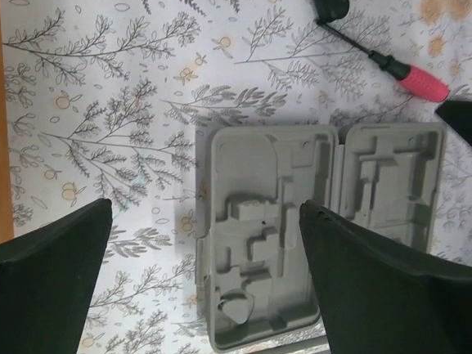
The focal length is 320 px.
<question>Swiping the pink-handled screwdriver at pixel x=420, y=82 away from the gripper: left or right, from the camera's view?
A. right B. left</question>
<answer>A. right</answer>
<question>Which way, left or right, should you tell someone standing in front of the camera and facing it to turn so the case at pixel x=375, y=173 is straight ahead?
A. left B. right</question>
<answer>A. left</answer>
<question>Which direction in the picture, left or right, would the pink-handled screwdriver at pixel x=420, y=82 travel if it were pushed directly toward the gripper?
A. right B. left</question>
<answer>B. left</answer>
